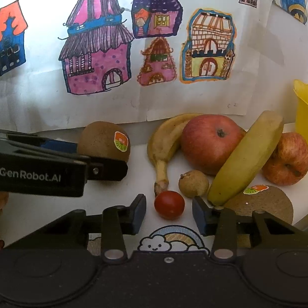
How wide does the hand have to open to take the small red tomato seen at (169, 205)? 2.5 centimetres
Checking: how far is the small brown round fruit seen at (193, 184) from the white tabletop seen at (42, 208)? 15.1 centimetres
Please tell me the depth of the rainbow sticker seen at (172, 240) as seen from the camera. 14.2 centimetres
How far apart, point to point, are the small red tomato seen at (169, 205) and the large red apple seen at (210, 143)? 7.3 centimetres
